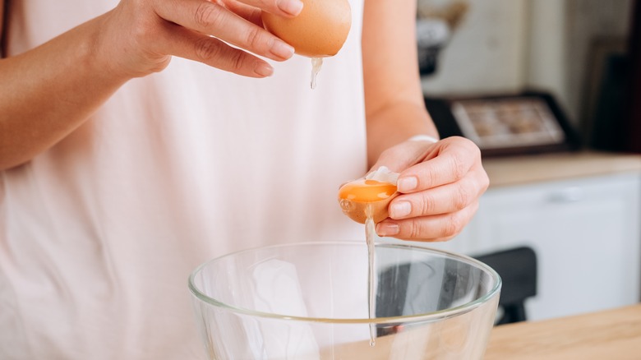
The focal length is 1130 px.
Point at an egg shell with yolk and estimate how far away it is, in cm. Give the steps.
Pixel: (366, 200)
Opposite edges: (338, 201), (398, 195)
Apparent span = sqrt((398 - 338)**2 + (201 - 195)**2) = 60 px
Physical span ~ 4.5 cm
Distance = focal length * physical span / apparent span = 1130 * 4.5 / 60 = 84.8 cm
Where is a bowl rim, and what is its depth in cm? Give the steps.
Pixel: (385, 319)
Opposite edges: (188, 287), (499, 289)
Apparent span = sqrt((499 - 188)**2 + (289 - 287)**2) = 311 px
Physical span ~ 20.3 cm
Distance = focal length * physical span / apparent span = 1130 * 20.3 / 311 = 73.8 cm
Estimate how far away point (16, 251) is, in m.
1.026
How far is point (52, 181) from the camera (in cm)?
103.4
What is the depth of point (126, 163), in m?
1.035
